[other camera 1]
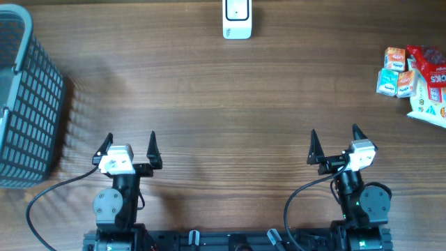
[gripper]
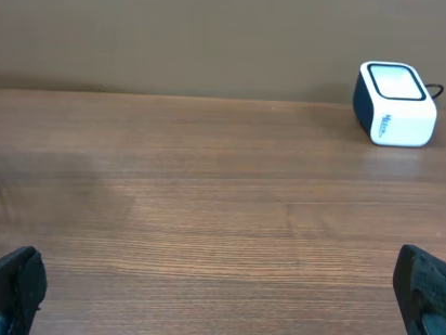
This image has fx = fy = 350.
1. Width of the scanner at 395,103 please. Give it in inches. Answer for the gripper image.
The true width of the scanner at 395,103 is 4.6 in.
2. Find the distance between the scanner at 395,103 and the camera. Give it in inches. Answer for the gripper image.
The scanner at 395,103 appears at a camera distance of 18.9 in.
